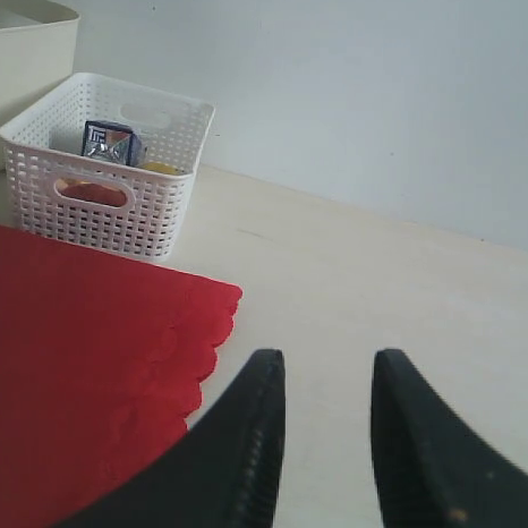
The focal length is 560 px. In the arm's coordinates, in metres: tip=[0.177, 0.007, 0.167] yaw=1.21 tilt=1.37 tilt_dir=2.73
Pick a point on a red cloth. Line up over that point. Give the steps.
Red cloth: pixel (91, 343)
Spot straight below the gripper: below the picture
Error right in the picture ≈ -0.109 m
Error up in the picture ≈ 0.196 m
Picture right, in the arm's axes = (cos(yaw), sin(yaw)) = (cos(1.21), sin(1.21)) = (0.353, 0.936)
Picture up, in the arm's axes = (-sin(yaw), cos(yaw)) = (-0.936, 0.353)
Move = error right × picture right + error up × picture up = -0.109 × (0.353, 0.936) + 0.196 × (-0.936, 0.353) = (-0.222, -0.033) m
Goal = tip + move = (0.177, 0.007) + (-0.222, -0.033) = (-0.045, -0.026) m
Length of the move = √((-0.222)² + (-0.033)²) = 0.224 m
Lined up before the move (within 0.02 m)? 0.224 ≥ 0.02, so no
